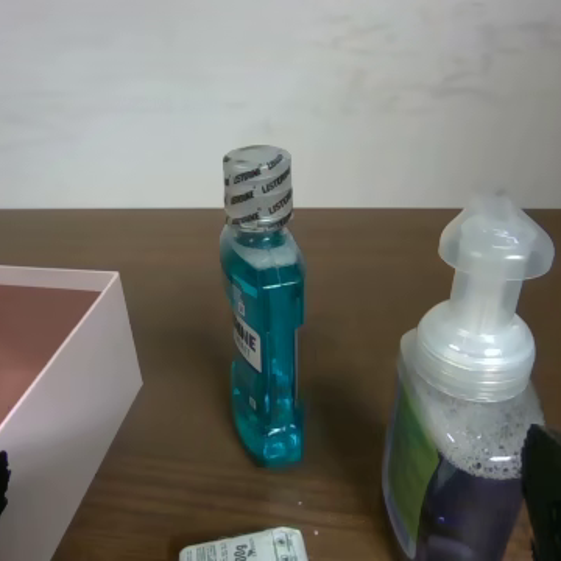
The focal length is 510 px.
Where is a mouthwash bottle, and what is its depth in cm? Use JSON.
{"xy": [261, 251], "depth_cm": 23.1}
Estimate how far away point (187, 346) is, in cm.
39.8
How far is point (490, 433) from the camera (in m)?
0.175
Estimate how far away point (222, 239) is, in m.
0.251
